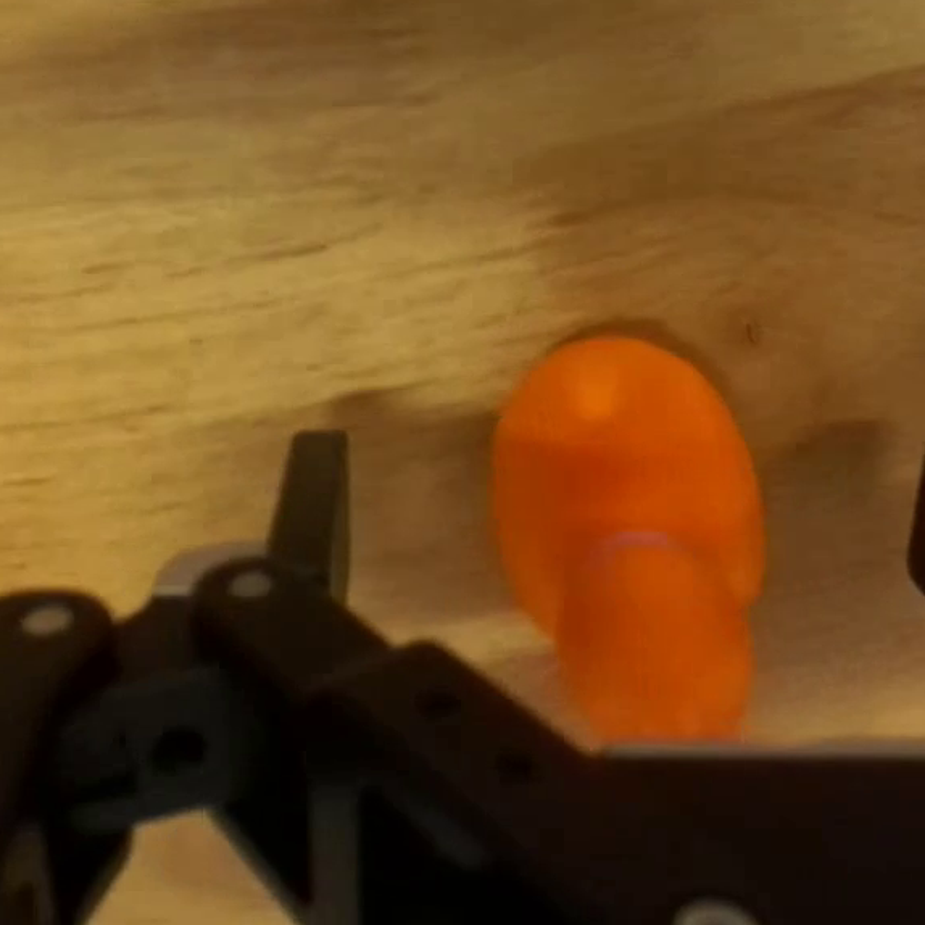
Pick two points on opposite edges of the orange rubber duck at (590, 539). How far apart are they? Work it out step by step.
Physical size ≈ 3.7 cm
Opposite edges: (495, 539), (764, 539)
Size in the image = 764 - 495 = 269 px
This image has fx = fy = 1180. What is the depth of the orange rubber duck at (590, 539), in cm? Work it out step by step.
Depth = focal length × physical size / size in the image = 1180 × 3.7 / 269 = 16.2 cm
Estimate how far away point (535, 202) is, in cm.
16.5
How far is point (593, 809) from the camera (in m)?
0.079
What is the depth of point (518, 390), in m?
0.165
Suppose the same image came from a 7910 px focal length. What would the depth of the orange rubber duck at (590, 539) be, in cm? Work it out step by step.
Depth = focal length × physical size / size in the image = 7910 × 3.7 / 269 = 108.8 cm
